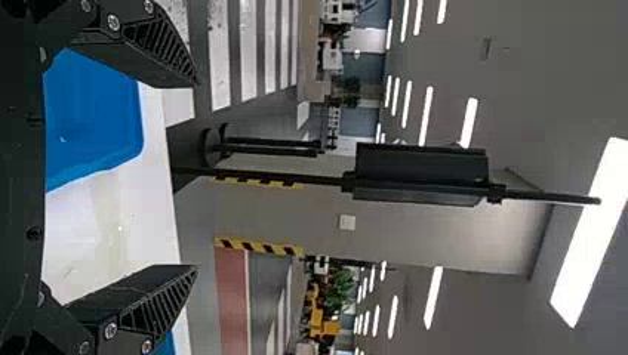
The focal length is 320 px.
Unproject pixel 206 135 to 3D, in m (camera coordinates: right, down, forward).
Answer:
(-0.846, -0.323, 2.513)

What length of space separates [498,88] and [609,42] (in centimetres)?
146.4

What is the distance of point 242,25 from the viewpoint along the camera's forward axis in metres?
3.088

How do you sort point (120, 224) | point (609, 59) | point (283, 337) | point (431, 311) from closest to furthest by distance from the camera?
point (120, 224) → point (609, 59) → point (431, 311) → point (283, 337)

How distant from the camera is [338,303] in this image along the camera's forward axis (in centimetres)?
1036.1

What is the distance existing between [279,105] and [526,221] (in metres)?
3.691

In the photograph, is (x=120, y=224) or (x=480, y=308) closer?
(x=120, y=224)

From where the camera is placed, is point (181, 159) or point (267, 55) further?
point (267, 55)

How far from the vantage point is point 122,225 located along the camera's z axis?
529mm

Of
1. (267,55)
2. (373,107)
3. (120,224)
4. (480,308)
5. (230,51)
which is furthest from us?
(373,107)

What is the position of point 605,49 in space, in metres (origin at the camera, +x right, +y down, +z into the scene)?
(1.897, -0.831, 2.077)

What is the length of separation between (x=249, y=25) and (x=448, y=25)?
151.56 inches

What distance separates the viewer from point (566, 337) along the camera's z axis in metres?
2.148

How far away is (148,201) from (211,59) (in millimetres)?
2213

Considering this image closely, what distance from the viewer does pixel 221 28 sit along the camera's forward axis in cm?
264.2

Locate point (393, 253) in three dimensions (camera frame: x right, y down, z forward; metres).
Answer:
(0.664, 0.654, 2.699)

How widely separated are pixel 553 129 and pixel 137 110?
2998 mm

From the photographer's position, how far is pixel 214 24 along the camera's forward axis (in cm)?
249.2

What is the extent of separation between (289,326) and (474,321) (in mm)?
4947

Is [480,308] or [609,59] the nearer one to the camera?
[609,59]

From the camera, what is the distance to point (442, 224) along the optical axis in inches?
100.36

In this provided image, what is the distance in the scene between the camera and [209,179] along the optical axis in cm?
266.7

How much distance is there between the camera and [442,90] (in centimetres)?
553.2
